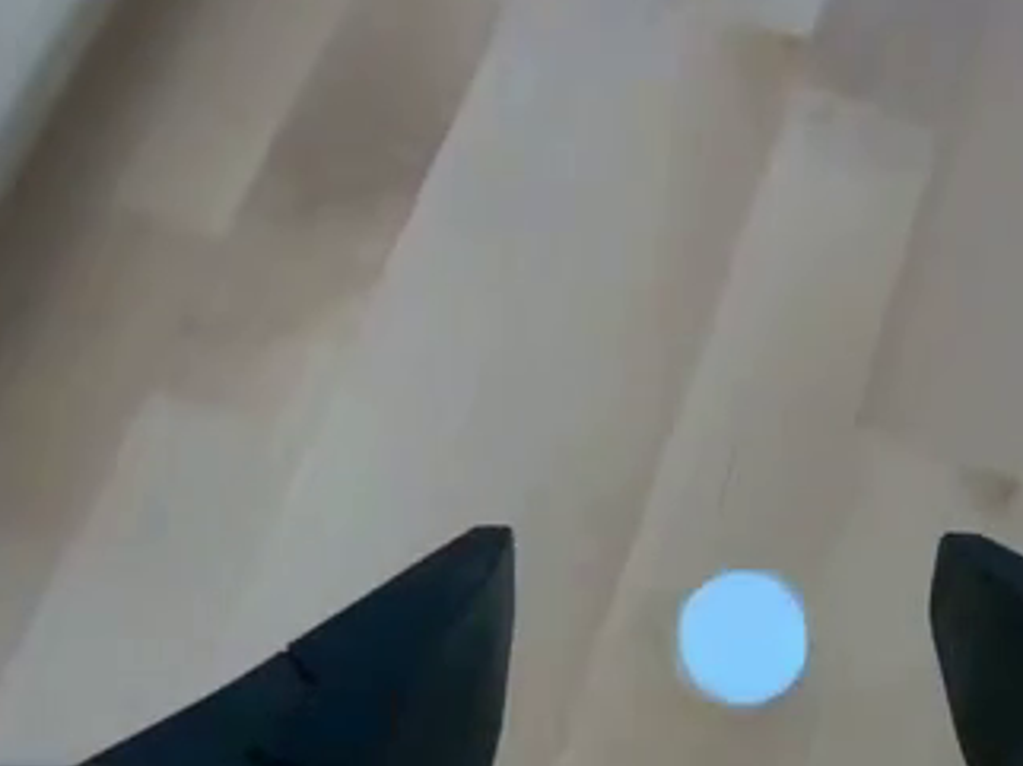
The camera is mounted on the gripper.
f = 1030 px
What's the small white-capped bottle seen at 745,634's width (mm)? 35 millimetres
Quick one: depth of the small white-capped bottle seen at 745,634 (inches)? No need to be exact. 11 inches
